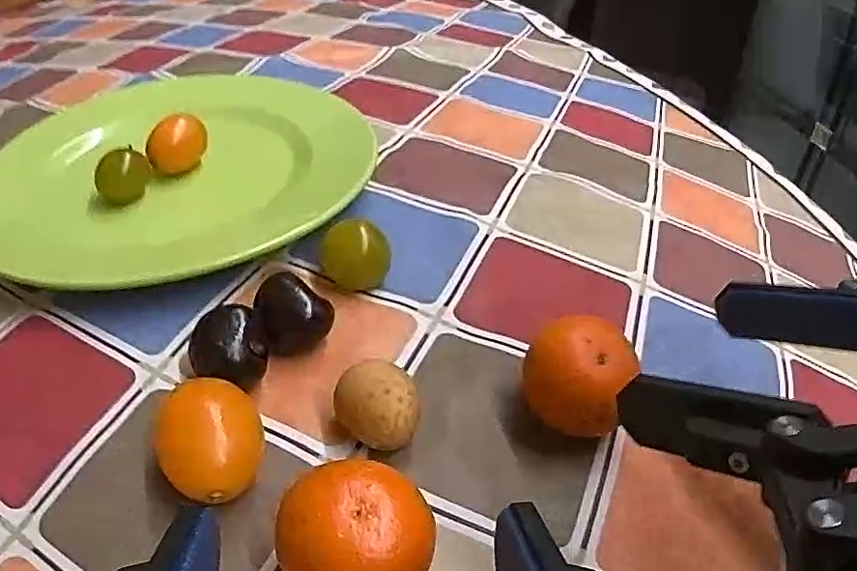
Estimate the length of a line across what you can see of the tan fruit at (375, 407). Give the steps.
True size ≈ 2.7 cm
Endpoints: (331, 407), (420, 407)
Size in pixels = 420 - 331 = 89 px
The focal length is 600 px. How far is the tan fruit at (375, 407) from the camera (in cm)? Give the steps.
Depth = focal length × true size / size in pixels = 600 × 2.7 / 89 = 18.2 cm
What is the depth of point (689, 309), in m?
0.241
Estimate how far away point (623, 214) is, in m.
0.293
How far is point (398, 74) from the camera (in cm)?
41.6
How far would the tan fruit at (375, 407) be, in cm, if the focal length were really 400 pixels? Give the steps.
Depth = focal length × true size / size in pixels = 400 × 2.7 / 89 = 12.1 cm
